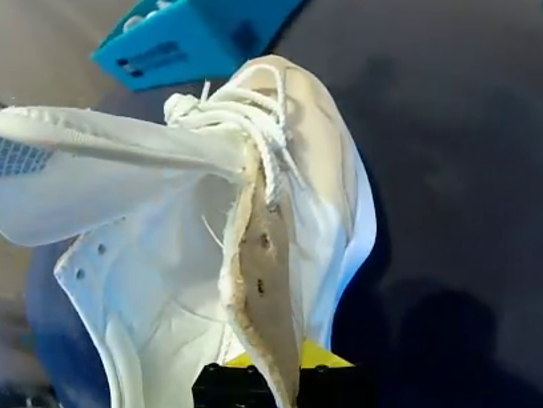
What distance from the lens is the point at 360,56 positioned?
282 millimetres

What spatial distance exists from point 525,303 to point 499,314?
23 mm

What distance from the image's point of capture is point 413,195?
0.656ft

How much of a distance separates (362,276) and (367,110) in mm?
157

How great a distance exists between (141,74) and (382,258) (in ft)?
1.66

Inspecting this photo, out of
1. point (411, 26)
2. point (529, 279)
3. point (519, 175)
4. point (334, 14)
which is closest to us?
point (529, 279)

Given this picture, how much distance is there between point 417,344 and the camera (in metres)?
0.16

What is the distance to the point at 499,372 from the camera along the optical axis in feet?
0.39

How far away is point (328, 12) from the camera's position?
1.138 ft

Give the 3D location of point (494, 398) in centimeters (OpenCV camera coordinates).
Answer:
(15.5, 13.0, 11.2)

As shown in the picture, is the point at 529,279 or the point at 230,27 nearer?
the point at 529,279

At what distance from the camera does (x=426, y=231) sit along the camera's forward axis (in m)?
0.18

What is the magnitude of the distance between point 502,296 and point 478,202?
0.244 feet

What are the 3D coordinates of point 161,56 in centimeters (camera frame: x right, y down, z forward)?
(-17.3, -23.4, 37.3)

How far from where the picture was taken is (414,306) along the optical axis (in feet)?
0.56

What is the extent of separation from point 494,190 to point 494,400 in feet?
0.53

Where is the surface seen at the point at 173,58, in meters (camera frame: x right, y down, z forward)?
(-0.149, -0.223, 0.366)

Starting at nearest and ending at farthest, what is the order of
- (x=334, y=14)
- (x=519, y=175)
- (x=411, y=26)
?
(x=519, y=175)
(x=411, y=26)
(x=334, y=14)

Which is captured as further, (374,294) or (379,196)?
(379,196)

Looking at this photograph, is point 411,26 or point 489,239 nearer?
point 489,239

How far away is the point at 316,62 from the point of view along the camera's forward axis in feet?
1.01

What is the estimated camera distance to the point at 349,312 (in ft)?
0.62

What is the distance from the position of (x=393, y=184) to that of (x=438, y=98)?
10.6 centimetres
